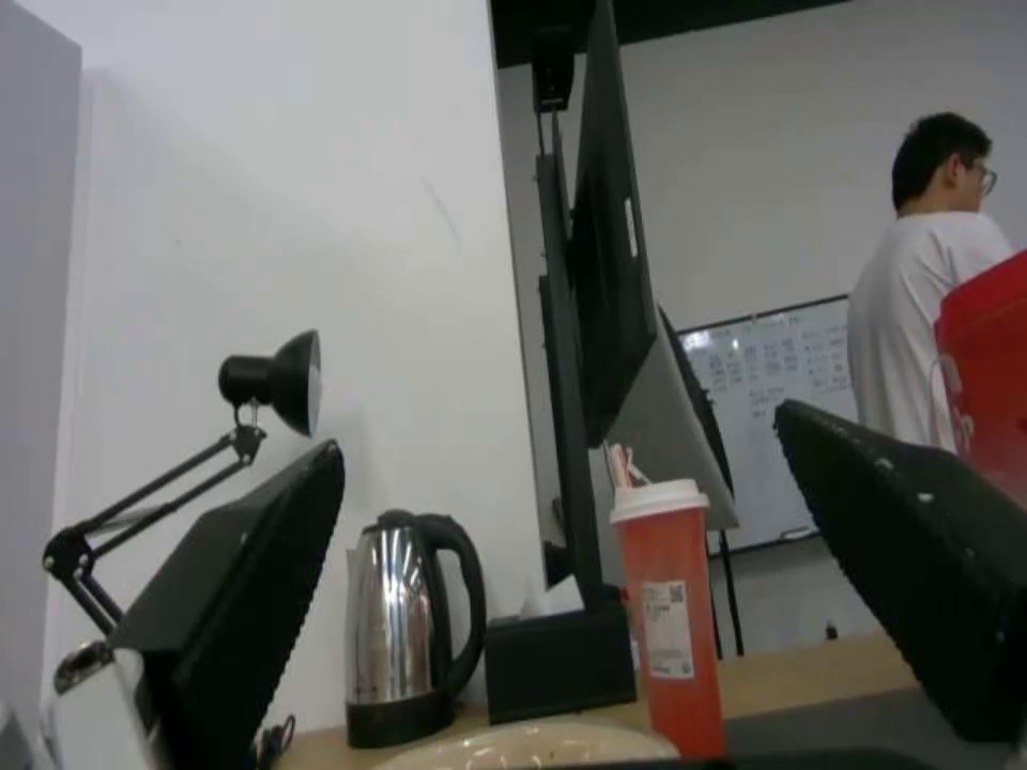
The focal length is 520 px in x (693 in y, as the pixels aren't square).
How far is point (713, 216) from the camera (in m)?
3.02
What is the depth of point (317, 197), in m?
1.01
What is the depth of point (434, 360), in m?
0.95
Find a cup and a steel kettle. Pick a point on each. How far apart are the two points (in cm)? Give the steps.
Cup: pixel (658, 520), depth ≈ 45.5 cm
Steel kettle: pixel (404, 675), depth ≈ 72.2 cm
Offset across the image ≈ 34.9 cm
Depth offset = 72.2 - 45.5 = 26.7 cm
Distance = √(offset across the image² + depth offset²) = √(34.9² + 26.7²) = 43.9 cm
